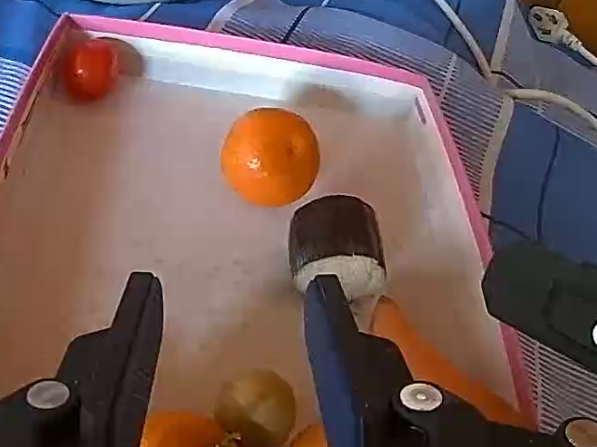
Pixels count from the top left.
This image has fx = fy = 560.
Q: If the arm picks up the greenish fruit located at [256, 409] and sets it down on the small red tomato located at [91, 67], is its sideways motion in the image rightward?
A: no
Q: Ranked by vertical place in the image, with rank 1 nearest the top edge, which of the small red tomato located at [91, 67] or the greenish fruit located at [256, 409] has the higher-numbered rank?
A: the greenish fruit
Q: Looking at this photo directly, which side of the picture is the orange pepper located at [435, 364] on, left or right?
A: right
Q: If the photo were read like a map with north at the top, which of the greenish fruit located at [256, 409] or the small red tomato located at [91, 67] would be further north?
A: the small red tomato
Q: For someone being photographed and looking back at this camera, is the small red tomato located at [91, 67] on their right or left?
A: right
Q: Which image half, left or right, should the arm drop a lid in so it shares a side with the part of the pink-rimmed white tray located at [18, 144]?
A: left
